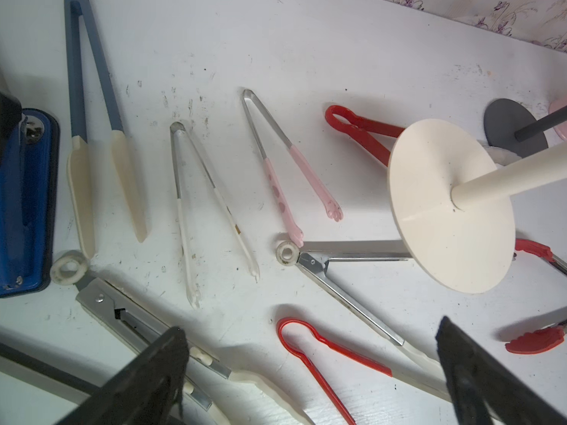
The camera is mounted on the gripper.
Question: Which side would I find the blue-and-black stapler at 14,213 on relative to my fingers, left or right?
Answer: left

Question: How deep is the blue-and-black stapler at 14,213 relative to the fingertips, in the gripper's pointing direction, in meters? Number only.
Answer: 0.105

